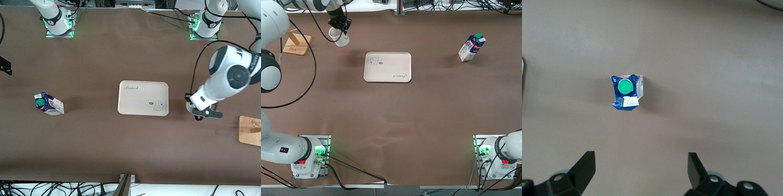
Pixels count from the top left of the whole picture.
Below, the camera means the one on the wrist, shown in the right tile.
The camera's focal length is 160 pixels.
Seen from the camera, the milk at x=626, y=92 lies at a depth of 357 mm.
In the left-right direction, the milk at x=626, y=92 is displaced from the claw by 49 mm left.
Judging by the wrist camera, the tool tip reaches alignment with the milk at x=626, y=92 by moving up.
